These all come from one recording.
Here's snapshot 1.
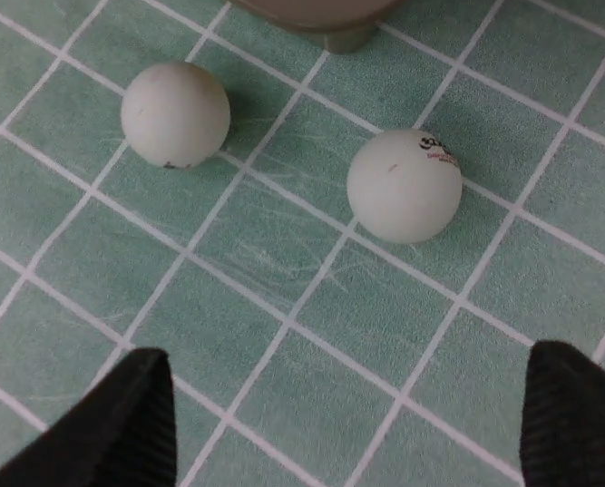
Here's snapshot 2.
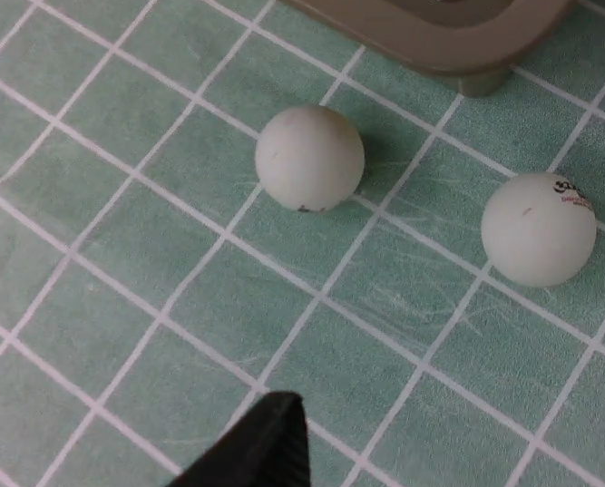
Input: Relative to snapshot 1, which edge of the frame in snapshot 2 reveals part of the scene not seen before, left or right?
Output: left
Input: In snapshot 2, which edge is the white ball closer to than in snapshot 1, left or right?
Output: right
